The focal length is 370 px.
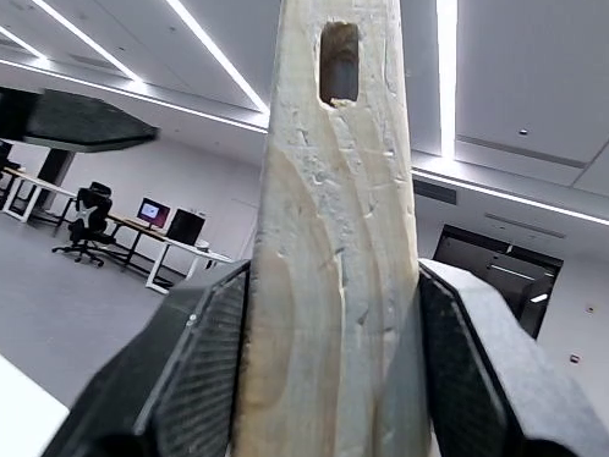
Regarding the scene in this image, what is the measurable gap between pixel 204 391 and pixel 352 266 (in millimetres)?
40

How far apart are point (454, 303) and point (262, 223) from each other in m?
0.05

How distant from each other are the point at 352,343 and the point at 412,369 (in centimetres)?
1.4

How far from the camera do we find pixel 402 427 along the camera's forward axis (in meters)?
0.07

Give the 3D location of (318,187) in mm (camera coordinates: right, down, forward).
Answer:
(4, -10, 92)

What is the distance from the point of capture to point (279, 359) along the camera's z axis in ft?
0.27

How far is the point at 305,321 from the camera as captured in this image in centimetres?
8.3

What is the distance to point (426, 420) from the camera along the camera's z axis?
0.250ft

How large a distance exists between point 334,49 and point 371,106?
2.4cm

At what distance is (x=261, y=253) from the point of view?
89 millimetres

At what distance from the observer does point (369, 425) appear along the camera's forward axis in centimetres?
7.6

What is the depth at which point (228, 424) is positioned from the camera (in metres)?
0.08

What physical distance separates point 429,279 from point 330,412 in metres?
0.04

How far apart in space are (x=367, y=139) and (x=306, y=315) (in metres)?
0.05

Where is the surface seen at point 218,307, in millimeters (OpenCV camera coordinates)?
(-17, 16, 77)

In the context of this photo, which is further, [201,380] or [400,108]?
[400,108]

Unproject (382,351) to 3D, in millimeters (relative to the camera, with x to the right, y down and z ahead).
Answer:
(17, 28, 81)

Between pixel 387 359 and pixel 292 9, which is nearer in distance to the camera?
pixel 387 359

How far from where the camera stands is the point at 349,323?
82mm

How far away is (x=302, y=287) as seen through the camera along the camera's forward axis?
3.36 inches

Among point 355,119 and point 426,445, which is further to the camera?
point 355,119
